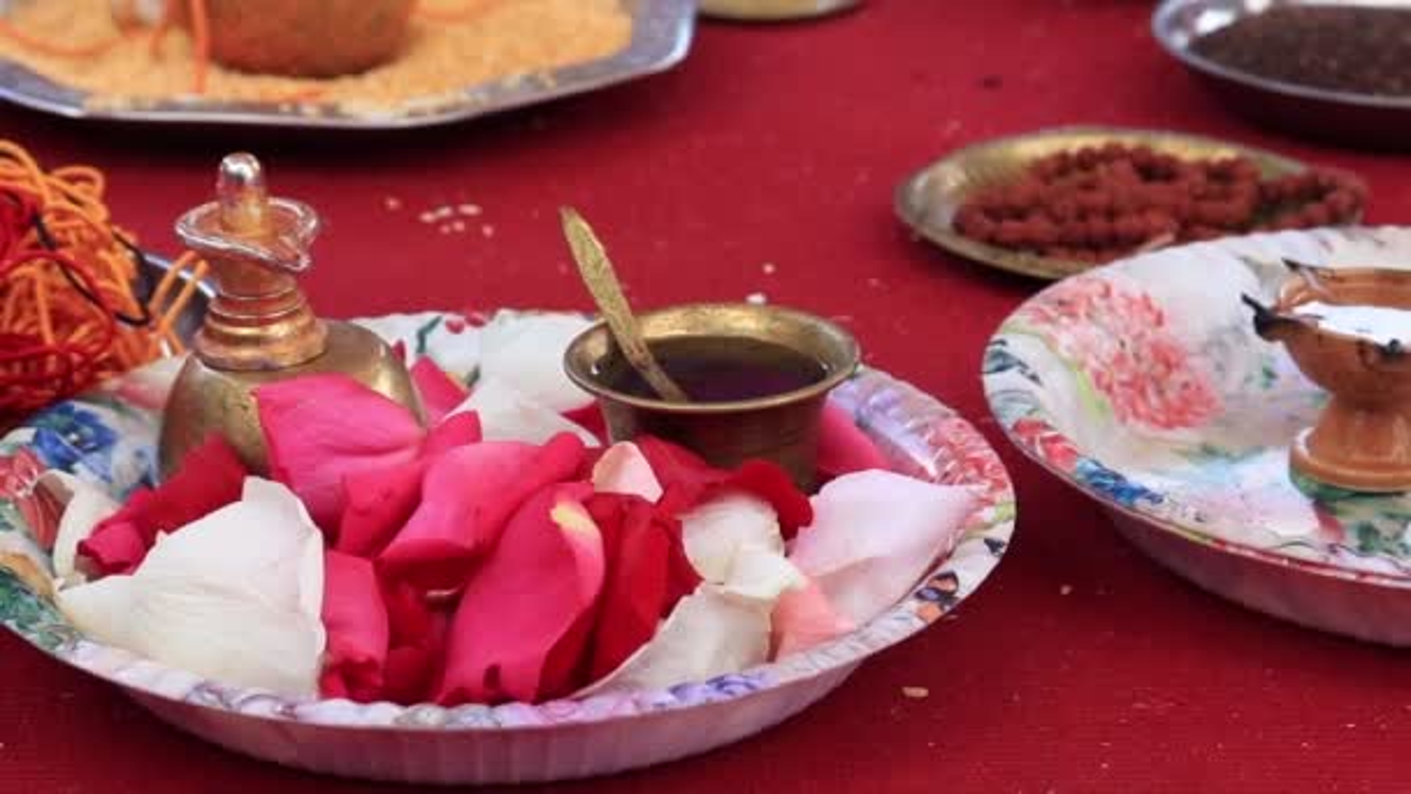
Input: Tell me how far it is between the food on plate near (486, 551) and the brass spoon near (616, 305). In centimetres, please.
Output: 6.7 cm.
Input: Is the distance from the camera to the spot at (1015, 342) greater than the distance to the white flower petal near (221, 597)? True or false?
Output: True.
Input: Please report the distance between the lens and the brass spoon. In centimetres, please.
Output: 54.7 cm.
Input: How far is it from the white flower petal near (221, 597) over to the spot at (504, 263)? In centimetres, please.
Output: 27.6 cm.
